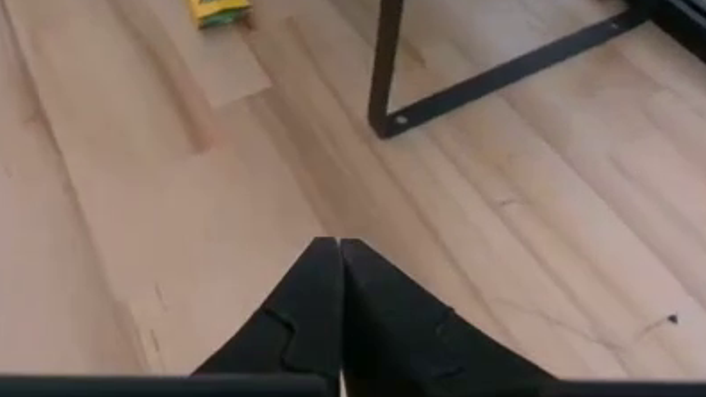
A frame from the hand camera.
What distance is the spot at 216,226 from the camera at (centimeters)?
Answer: about 30.8 cm
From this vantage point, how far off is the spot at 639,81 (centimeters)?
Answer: about 38.2 cm
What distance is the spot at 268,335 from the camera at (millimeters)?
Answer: about 68 mm
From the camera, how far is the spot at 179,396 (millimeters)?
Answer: about 33 mm
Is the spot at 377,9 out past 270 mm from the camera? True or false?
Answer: true
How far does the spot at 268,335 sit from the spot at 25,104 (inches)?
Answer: about 13.5 in
